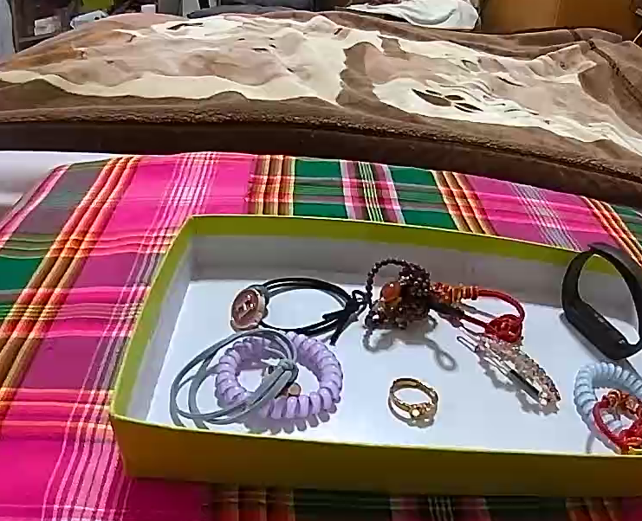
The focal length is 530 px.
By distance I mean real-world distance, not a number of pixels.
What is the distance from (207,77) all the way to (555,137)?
0.58 metres

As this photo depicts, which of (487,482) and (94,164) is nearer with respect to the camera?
(487,482)

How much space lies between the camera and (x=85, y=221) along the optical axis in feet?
1.13

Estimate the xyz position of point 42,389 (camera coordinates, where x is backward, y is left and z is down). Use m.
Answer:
(-0.214, 0.127, 0.052)

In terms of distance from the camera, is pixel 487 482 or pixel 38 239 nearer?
pixel 487 482

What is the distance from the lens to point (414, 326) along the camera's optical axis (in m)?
0.27

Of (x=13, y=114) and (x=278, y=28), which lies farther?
(x=278, y=28)

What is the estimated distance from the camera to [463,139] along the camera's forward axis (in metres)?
0.58

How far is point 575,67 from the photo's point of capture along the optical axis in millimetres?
1489

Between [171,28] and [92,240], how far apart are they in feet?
4.50

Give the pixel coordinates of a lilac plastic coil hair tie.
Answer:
(279,376)

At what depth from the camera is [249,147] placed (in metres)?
0.56

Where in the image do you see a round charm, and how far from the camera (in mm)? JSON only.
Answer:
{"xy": [248, 307], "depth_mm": 252}

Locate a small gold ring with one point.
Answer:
(412, 395)

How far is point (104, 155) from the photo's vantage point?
1.815 feet

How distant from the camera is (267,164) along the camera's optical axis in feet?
1.40

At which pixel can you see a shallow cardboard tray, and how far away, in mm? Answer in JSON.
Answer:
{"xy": [230, 464], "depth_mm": 173}

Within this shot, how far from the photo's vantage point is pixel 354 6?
7.425 feet

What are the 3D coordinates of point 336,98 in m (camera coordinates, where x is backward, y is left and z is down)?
(-0.817, -0.025, -0.259)

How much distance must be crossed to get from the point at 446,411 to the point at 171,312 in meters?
0.14

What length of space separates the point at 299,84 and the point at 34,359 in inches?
29.01

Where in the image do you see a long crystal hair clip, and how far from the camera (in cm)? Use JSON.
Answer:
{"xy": [511, 368], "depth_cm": 24.6}
